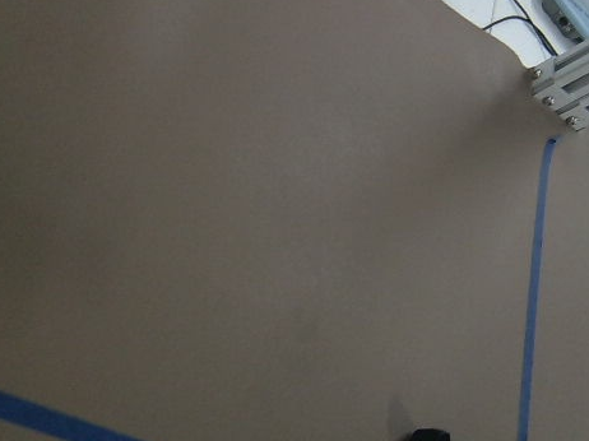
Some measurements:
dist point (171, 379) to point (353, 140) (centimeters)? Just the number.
20.4
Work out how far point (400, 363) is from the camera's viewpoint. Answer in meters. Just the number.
0.368
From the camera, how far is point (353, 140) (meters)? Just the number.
0.409
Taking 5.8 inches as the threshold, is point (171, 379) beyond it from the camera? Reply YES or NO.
YES
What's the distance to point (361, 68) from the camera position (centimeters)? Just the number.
43.5
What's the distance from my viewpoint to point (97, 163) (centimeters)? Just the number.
30.7
